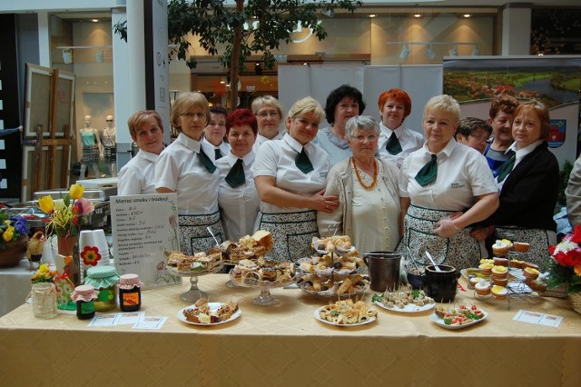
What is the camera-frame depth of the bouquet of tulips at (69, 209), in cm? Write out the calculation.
Edge pixels: (45, 225), (93, 206)
Real size across the line of sight ≈ 21.9 cm
Size in the image = sqrt((93 - 45)^2 + (225 - 206)^2) = 52 px
Focal length ≈ 510 px
Depth = focal length * real size / size in the image = 510 * 21.9 / 52 = 214.8 cm
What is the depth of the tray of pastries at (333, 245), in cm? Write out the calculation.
Edge pixels: (311, 247), (351, 243)
Real size across the line of sight ≈ 16.4 cm
Size in the image = sqrt((351 - 311)^2 + (247 - 243)^2) = 40 px
Depth = focal length * real size / size in the image = 510 * 16.4 / 40 = 209.1 cm
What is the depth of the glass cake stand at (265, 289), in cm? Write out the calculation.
Edge pixels: (231, 270), (294, 282)
Real size across the line of sight ≈ 25.1 cm
Size in the image = sqrt((294 - 231)^2 + (282 - 270)^2) = 64 px
Depth = focal length * real size / size in the image = 510 * 25.1 / 64 = 200.0 cm
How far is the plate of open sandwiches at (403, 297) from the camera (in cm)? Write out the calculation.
Edge pixels: (371, 300), (434, 300)
Real size across the line of sight ≈ 24.8 cm
Size in the image = 434 - 371 = 63 px
Depth = focal length * real size / size in the image = 510 * 24.8 / 63 = 200.8 cm
